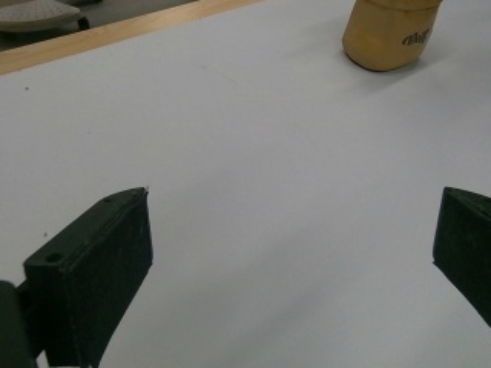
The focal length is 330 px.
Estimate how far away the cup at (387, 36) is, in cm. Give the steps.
True span ≈ 8.2 cm
Edge pixels: (342, 36), (430, 36)
Span in pixels = 430 − 342 = 88 px
Depth = focal length × true span ÷ span in pixels = 330 × 8.2 ÷ 88 = 30.7 cm
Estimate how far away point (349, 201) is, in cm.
22.8
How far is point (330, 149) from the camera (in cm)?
26.0
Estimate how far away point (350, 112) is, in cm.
29.0
